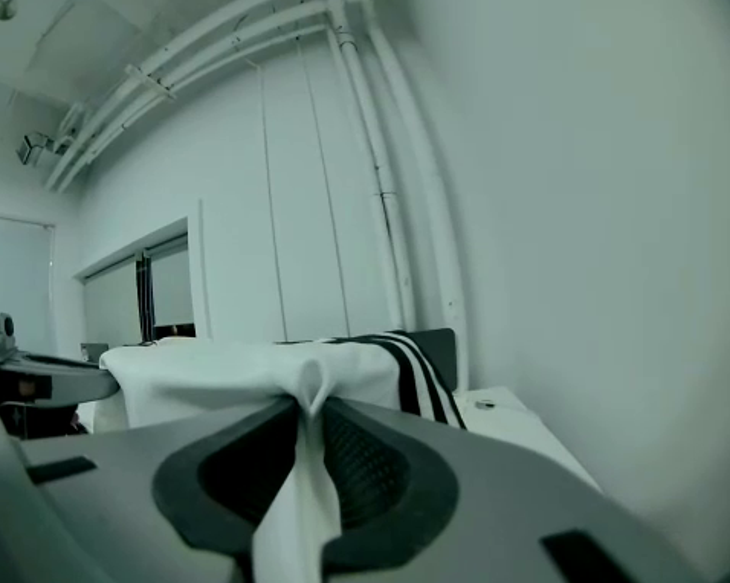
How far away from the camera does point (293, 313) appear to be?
1019 millimetres

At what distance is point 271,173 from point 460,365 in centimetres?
122.2

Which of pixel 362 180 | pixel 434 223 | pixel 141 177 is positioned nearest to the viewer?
pixel 434 223

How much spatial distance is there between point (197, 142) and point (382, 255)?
4.622 ft

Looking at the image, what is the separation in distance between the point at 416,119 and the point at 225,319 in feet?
4.41

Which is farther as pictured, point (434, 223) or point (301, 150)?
point (301, 150)

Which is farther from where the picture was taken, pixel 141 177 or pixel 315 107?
pixel 141 177

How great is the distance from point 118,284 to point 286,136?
1.91 meters

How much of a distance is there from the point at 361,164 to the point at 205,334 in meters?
1.16

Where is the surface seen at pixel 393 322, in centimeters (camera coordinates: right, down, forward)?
(10.8, 11.9, 88.5)

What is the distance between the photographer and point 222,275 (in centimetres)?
105.9

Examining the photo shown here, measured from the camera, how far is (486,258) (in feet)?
3.06

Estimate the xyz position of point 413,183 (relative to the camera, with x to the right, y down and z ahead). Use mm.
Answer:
(221, -466, 965)

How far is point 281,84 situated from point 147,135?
1311mm

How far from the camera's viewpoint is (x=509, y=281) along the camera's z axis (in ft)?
2.99

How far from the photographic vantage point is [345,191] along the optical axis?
98.8cm

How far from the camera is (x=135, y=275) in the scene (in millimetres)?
1276

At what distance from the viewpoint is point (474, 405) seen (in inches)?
28.56

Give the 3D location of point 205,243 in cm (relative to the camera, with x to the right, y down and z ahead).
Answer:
(-87.6, -27.0, 106.9)

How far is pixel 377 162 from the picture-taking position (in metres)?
0.91

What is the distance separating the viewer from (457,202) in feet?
3.11

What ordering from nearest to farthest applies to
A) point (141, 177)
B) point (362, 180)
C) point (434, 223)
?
point (434, 223) < point (362, 180) < point (141, 177)

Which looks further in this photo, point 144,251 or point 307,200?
point 144,251
